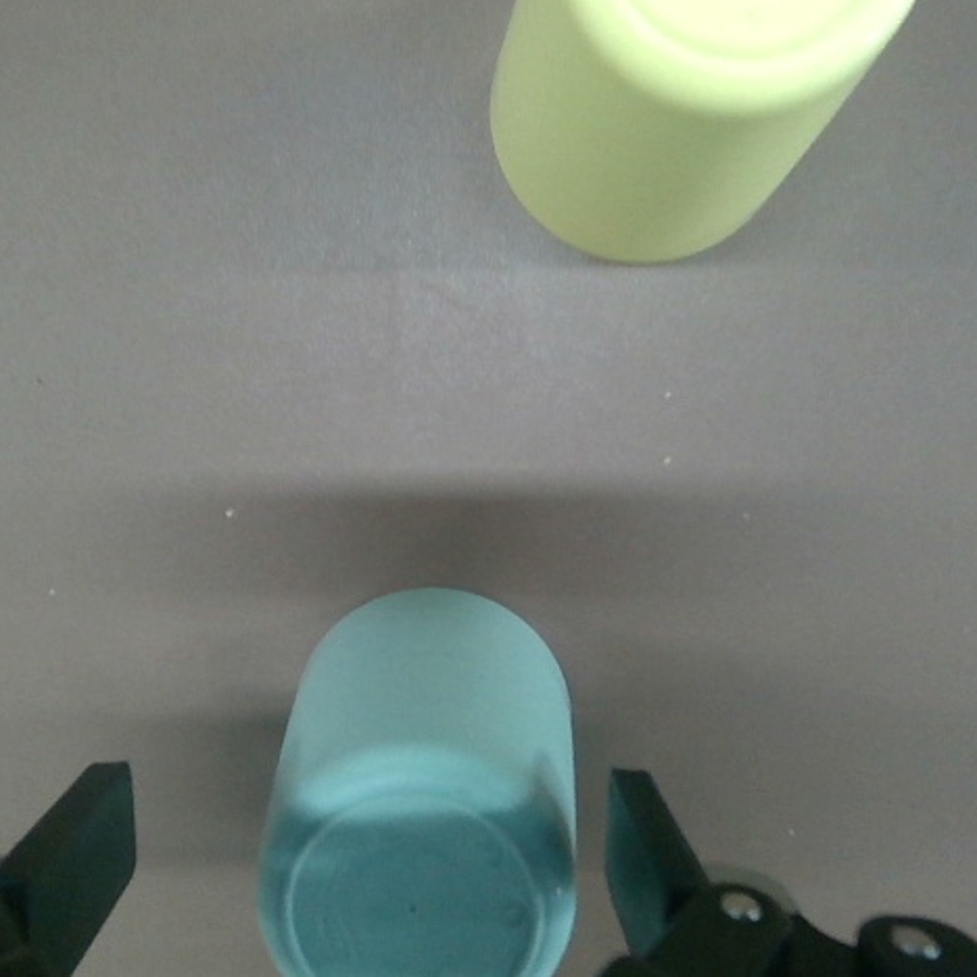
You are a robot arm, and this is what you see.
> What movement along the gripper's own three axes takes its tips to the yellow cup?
4.7 cm to the right, 12.4 cm up, 2.2 cm back
